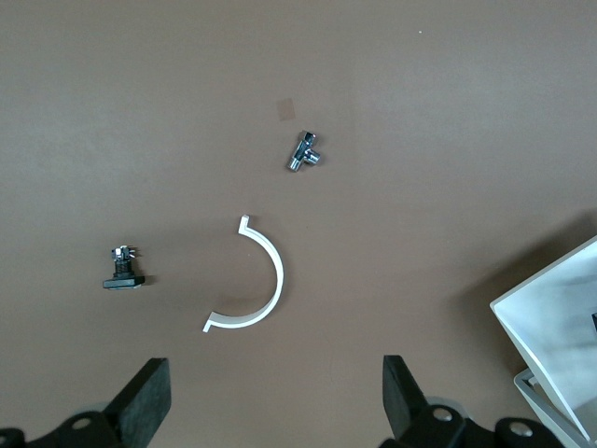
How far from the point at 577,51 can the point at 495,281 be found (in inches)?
13.56

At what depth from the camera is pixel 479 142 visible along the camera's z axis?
525 millimetres

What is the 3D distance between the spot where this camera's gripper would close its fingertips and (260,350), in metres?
0.452

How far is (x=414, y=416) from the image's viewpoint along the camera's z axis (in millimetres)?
111

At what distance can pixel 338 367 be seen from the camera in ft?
1.947

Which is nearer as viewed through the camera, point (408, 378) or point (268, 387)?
point (408, 378)

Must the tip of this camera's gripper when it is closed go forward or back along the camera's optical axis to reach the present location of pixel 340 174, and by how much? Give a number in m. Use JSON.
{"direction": "forward", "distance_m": 0.374}

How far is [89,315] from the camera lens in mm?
585

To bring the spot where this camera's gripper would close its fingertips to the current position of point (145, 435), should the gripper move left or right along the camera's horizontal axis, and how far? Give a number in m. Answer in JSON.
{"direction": "left", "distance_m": 0.044}

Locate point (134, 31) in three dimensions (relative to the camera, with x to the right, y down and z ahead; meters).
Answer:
(-0.236, -0.278, 0.507)

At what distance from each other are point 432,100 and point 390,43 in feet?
0.326

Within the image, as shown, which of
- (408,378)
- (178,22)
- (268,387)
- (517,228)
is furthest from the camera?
(268,387)

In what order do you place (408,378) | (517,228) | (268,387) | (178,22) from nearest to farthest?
1. (408,378)
2. (178,22)
3. (517,228)
4. (268,387)

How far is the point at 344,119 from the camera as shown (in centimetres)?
52.3

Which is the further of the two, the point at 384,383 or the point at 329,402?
the point at 329,402

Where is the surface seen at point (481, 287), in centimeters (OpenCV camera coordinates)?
(28.3, 9.4, 56.5)

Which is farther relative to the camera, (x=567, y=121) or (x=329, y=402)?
(x=329, y=402)

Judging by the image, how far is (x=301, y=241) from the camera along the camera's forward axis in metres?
0.557

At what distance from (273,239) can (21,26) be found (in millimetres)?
466

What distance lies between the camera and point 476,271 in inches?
22.05

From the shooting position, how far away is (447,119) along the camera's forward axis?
52.1 centimetres

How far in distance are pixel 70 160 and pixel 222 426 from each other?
497 mm

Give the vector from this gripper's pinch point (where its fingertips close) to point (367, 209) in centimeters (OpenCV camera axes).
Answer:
(11.1, -9.0, 38.2)

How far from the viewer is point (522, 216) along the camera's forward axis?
1.783ft

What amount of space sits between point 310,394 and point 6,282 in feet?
1.730

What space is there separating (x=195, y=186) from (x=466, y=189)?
16.03 inches

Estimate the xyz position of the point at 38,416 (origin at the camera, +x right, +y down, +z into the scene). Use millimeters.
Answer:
(-454, 326, 621)
